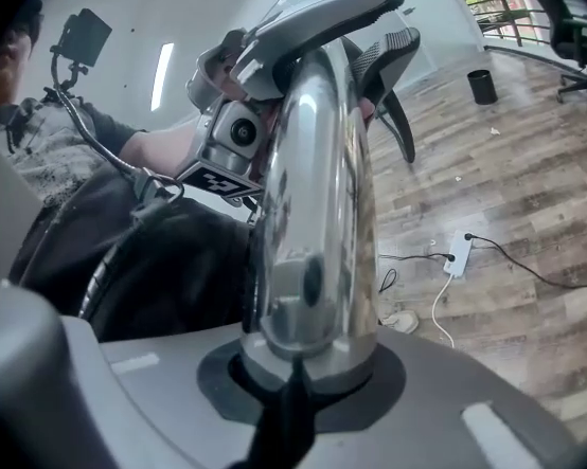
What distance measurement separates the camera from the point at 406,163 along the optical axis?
104.8 cm

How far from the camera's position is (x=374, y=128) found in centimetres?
167.6

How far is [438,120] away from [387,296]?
5.090ft

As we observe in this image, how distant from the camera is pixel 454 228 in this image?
1.960ft

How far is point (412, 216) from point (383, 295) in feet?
1.700

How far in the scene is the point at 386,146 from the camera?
1.341 metres

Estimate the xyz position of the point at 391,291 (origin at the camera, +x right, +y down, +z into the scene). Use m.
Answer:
(0.518, 0.306, 0.738)

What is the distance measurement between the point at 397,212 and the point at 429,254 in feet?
1.245

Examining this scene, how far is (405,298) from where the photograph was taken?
2.148 ft

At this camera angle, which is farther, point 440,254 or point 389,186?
point 389,186

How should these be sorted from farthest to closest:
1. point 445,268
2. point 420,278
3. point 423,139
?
point 423,139 > point 420,278 > point 445,268

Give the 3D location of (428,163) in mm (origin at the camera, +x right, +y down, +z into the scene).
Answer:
(950, -517, 869)

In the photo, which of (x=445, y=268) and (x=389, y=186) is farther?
(x=389, y=186)

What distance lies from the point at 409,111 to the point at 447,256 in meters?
1.725

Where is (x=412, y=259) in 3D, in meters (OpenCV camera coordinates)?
(0.630, 0.135, 0.719)

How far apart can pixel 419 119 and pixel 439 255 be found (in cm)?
143.3

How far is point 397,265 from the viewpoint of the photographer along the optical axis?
774 millimetres

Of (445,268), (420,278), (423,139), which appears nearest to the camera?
(445,268)

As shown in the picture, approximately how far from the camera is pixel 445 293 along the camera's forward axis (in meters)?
0.511

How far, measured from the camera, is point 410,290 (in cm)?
65.3

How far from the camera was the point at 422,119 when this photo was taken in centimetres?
106.7

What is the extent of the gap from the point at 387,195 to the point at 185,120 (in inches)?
170.10
